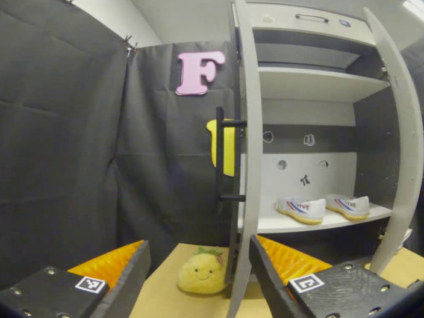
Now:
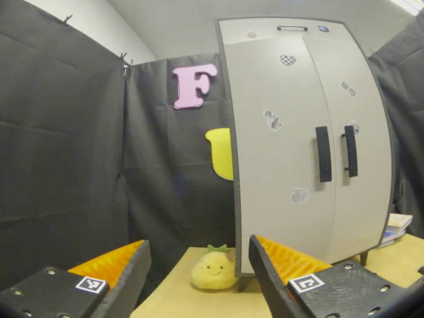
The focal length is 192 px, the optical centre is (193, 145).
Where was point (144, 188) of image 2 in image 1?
[137, 177]
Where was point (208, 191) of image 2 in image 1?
[203, 184]
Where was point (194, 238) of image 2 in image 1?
[184, 234]
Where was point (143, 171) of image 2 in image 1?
[136, 159]
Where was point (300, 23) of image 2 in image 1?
[321, 14]
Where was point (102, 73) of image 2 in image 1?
[104, 54]
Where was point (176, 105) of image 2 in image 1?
[178, 91]
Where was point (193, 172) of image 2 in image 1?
[189, 163]
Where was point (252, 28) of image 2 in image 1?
[268, 13]
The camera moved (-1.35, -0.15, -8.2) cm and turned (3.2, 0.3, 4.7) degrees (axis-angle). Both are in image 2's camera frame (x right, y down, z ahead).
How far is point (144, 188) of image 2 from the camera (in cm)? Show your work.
In image 1: (137, 177)
Lens distortion: too large to triangulate
Depth ≈ 123.1 cm
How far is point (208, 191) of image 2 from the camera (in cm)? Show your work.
In image 1: (203, 184)
Lens distortion: too large to triangulate
Depth ≈ 120.7 cm
